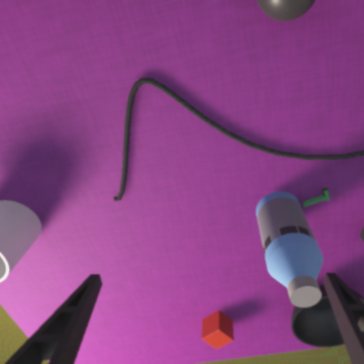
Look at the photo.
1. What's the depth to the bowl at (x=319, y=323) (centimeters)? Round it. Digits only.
48
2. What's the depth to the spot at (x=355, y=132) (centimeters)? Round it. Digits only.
34
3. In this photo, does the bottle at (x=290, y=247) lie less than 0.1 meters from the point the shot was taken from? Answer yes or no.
no
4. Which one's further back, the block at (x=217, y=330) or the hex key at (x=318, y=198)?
block
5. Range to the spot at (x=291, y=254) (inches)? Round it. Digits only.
12
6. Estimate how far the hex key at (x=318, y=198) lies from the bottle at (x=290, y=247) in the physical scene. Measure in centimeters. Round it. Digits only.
12
